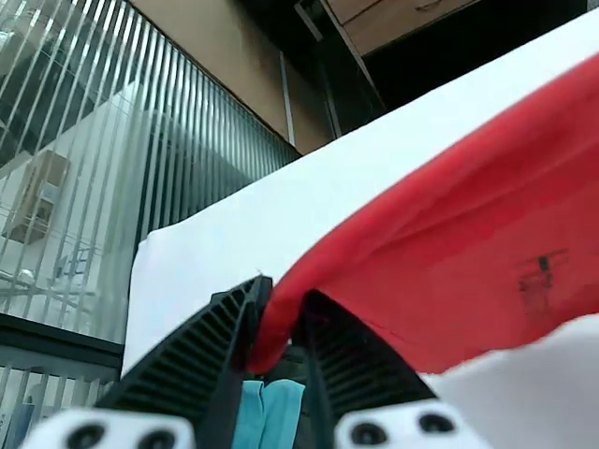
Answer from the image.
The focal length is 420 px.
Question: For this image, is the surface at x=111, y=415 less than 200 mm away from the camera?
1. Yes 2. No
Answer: 1

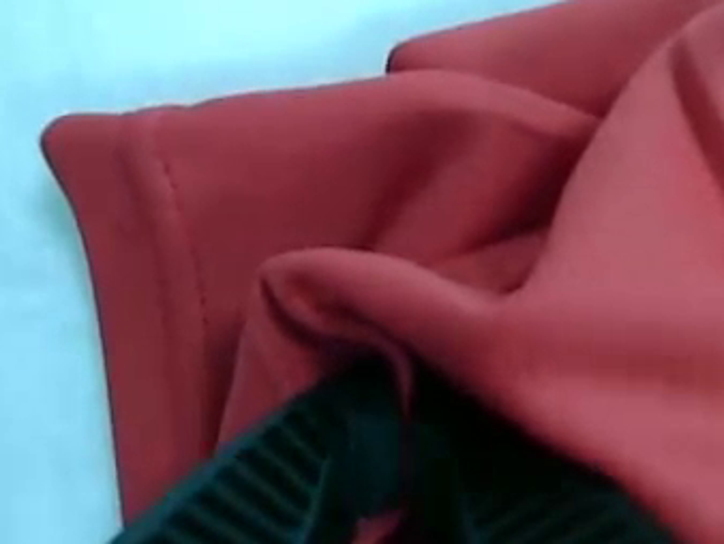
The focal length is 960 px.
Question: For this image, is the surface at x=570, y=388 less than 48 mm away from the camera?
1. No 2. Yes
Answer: 1

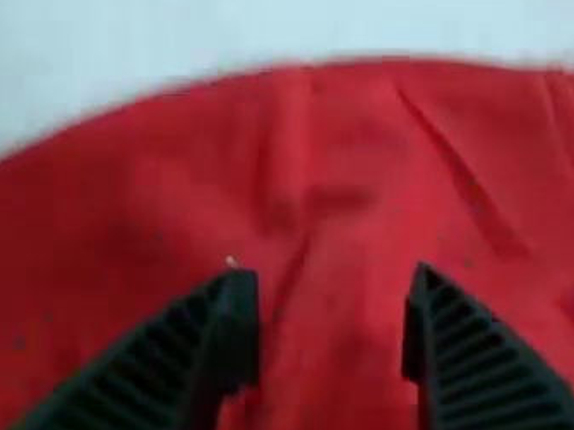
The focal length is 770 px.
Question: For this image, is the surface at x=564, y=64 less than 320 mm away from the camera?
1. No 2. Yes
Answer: 2

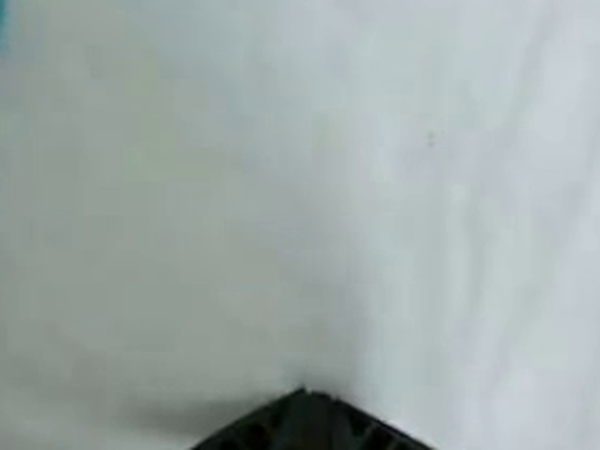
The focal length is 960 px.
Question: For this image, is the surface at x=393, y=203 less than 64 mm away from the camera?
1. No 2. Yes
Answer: 1

